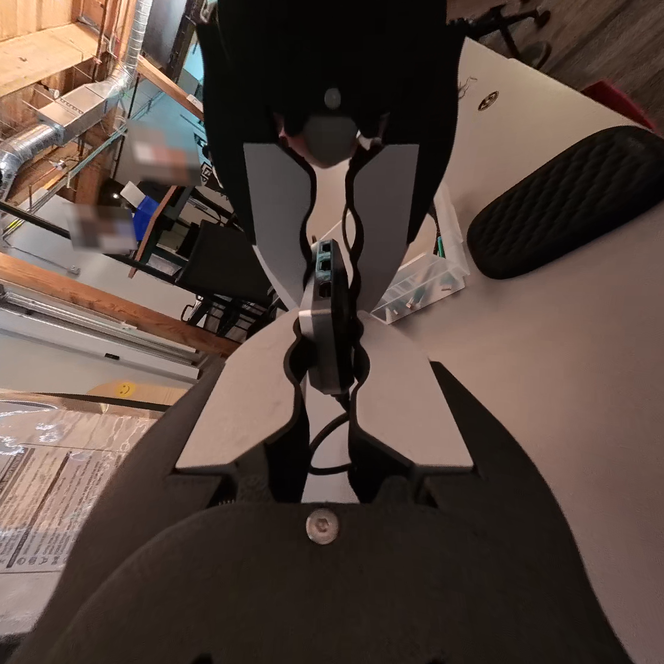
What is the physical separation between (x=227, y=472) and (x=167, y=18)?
6.976 meters

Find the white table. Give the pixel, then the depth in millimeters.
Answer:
[538,395], 268 millimeters

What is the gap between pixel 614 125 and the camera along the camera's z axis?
0.312m

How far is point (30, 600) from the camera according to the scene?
0.953 feet

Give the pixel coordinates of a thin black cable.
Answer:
(333, 472)

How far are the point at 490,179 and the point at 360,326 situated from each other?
0.445m

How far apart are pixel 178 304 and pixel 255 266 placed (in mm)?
4480

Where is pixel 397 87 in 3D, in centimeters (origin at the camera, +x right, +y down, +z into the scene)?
(2.3, -8.6, 9.8)

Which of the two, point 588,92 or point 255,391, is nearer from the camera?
point 255,391

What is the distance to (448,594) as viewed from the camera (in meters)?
0.042

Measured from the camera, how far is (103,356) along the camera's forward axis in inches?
137.08

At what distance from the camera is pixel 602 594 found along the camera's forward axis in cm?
19.4

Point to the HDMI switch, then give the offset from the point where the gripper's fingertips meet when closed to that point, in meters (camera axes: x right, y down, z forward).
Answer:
(323,344), offset (-0.002, 0.013, -0.040)

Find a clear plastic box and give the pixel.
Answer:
[431,280]

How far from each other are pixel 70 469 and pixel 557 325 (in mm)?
595

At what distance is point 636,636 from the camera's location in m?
0.178

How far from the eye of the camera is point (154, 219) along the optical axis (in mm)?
2040

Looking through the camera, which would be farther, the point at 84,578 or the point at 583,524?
the point at 583,524

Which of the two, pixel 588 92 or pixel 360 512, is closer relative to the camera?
pixel 360 512

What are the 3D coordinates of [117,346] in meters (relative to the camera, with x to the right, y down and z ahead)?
(-2.810, 0.184, 3.654)

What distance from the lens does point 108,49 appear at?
13.960ft
